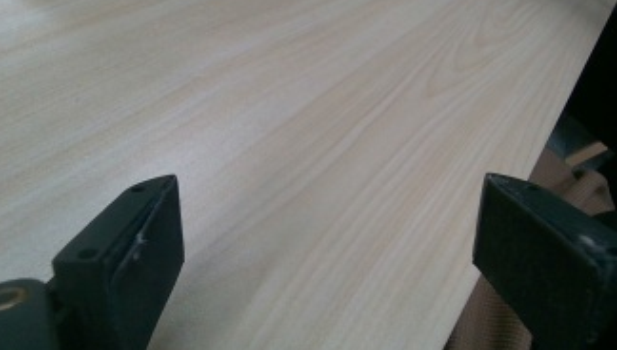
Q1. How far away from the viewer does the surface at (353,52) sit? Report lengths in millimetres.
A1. 226 mm

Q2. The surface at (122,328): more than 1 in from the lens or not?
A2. yep

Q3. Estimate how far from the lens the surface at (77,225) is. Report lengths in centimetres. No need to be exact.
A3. 13 cm

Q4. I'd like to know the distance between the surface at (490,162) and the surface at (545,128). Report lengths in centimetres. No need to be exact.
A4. 7 cm

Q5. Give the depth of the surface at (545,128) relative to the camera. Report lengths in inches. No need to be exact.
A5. 10 in

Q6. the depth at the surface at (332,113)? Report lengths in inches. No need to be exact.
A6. 8 in

